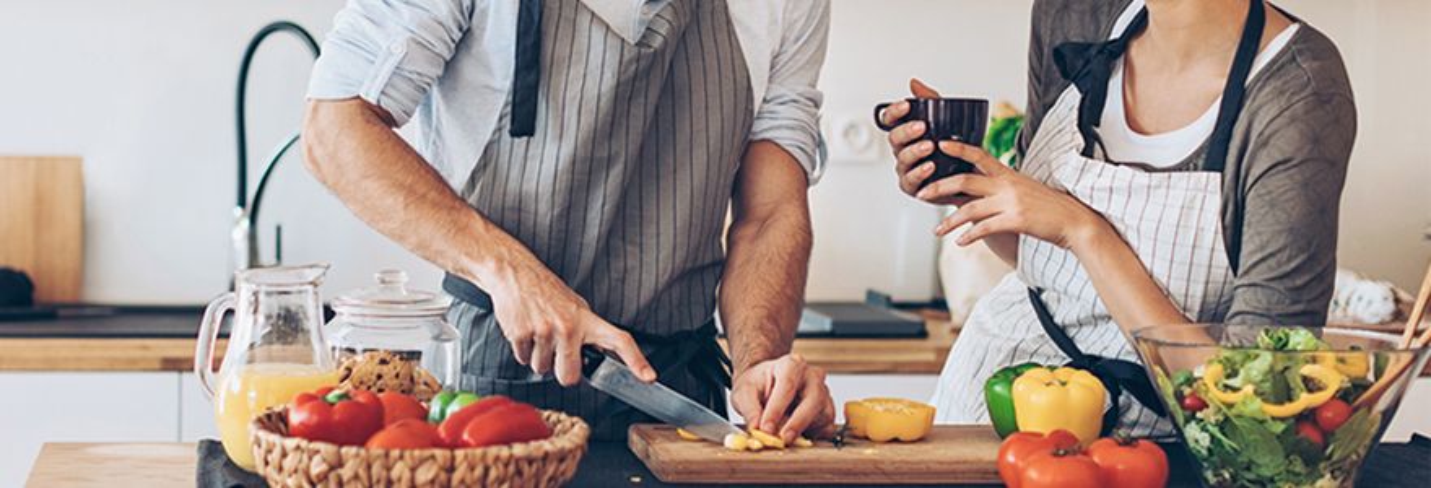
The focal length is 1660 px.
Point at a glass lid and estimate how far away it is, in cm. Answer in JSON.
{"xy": [391, 298], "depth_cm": 173.0}
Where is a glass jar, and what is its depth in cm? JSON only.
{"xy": [394, 339], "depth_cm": 172.7}
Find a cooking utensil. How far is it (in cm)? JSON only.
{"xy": [654, 397], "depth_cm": 178.7}
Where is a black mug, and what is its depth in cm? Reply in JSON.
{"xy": [943, 129], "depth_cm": 189.5}
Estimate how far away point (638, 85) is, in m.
2.000
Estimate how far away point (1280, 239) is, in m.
1.944
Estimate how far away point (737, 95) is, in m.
2.113
